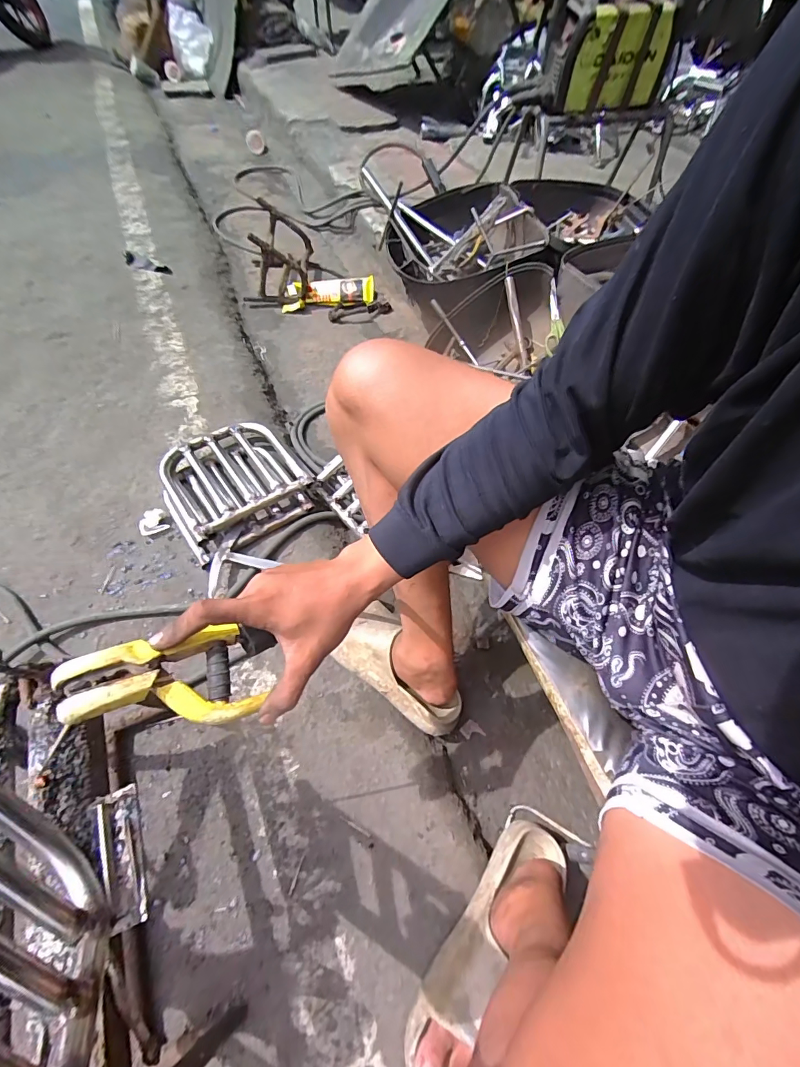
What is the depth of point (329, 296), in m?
1.368
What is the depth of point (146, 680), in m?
0.321
